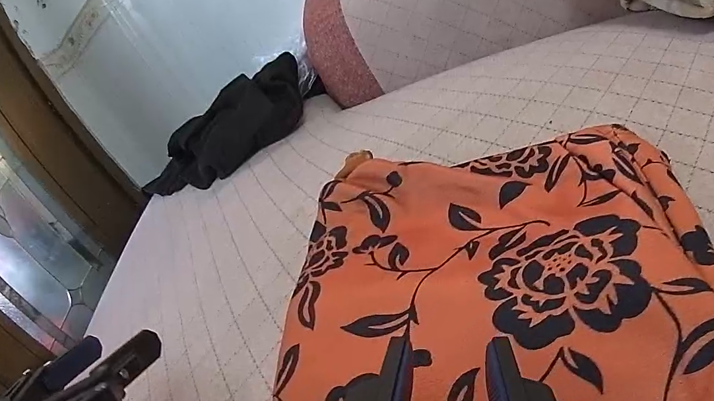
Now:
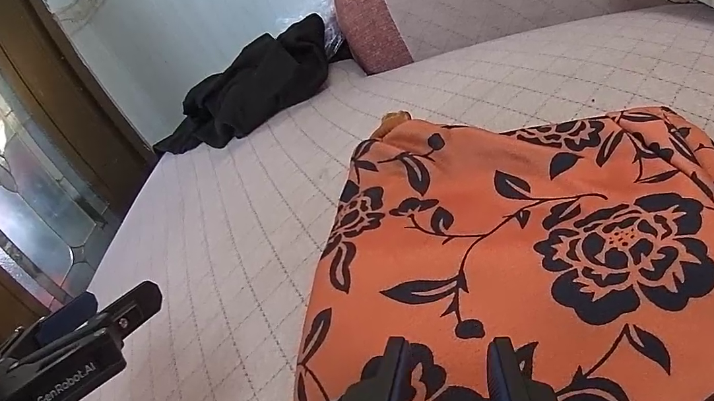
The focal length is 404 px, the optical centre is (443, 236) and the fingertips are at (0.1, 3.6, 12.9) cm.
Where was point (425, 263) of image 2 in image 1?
[381, 298]
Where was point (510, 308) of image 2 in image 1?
[455, 337]
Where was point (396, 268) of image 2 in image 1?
[355, 304]
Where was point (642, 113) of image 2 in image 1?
[588, 135]
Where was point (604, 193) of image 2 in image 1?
[547, 219]
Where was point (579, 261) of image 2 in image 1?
[519, 288]
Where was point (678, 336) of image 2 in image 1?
[610, 357]
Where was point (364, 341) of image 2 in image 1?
[327, 373]
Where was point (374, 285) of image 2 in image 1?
[336, 321]
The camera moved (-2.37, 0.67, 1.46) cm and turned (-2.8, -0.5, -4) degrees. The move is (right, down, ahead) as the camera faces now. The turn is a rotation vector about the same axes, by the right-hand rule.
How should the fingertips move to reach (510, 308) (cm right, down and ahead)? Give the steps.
Same point in image 1: (455, 337)
Lens distortion: small
Without the rotation = (455, 337) rotated by (2.8, 0.5, 4) degrees = (452, 317)
Shift in x = 452 − 510 = -58 px
Pixels from centre = 452 − 443 = 9 px
Depth = (focal length × move right − pixels from centre × move ahead) ÷ shift = (404 × (-2.37) − 9 × 1.46) ÷ (-58) = (-957.48 − 13.14) ÷ (-58) = -970.62 ÷ (-58) = 16.7 cm
Right of the camera = (x − centre x) × depth ÷ focal length = (510 − 443) × 16.7 ÷ 404 = 2.8 cm
Down from the camera = (y − centre y) × depth ÷ focal length = (308 − 236) × 16.7 ÷ 404 = 3.0 cm
From the fingertips = (right, down, depth) − fingertips = (2.8, 3.0, 16.7) − (0.1, 3.6, 12.9) = (2.7, -0.6, 3.8) cm
If I closed now, would that point be between the fingertips? no
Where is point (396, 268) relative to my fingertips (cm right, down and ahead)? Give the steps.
Same point in image 1: (355, 304)
Lens distortion: small
Without the rotation = (355, 304) rotated by (2.8, 0.5, 4) degrees = (355, 278)
Shift in x = 355 − 396 = -41 px
Pixels from centre = 355 − 443 = -88 px
Depth = (focal length × move right − pixels from centre × move ahead) ÷ shift = (404 × (-2.37) − (-88) × 1.46) ÷ (-41) = (-957.48 − (-128.48)) ÷ (-41) = -829 ÷ (-41) = 20.2 cm
Right of the camera = (x − centre x) × depth ÷ focal length = (396 − 443) × 20.2 ÷ 404 = -2.4 cm
Down from the camera = (y − centre y) × depth ÷ focal length = (268 − 236) × 20.2 ÷ 404 = 1.6 cm
From the fingertips = (right, down, depth) − fingertips = (-2.4, 1.6, 20.2) − (0.1, 3.6, 12.9) = (-2.5, -2.0, 7.3) cm
If I closed now, would that point be between the fingertips? no
